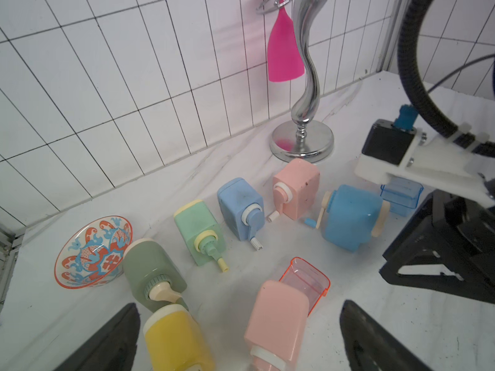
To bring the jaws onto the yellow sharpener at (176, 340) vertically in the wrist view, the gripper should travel 12.9 centimeters down.
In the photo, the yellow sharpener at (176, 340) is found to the left of the gripper.
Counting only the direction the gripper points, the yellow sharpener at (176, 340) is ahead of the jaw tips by 6.1 centimeters.
